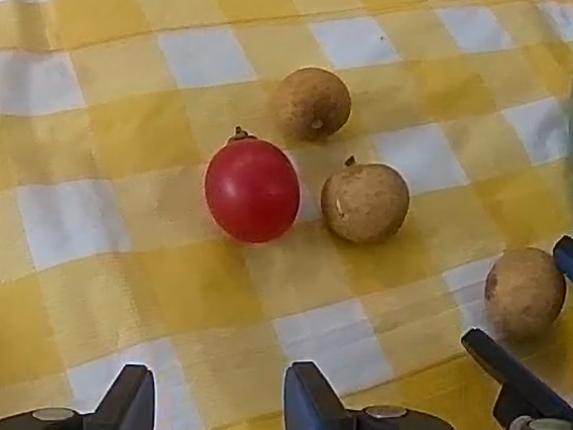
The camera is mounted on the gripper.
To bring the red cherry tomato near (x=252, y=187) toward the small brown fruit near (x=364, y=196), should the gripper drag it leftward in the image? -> No.
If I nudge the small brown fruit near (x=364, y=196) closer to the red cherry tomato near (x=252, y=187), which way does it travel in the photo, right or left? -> Left.
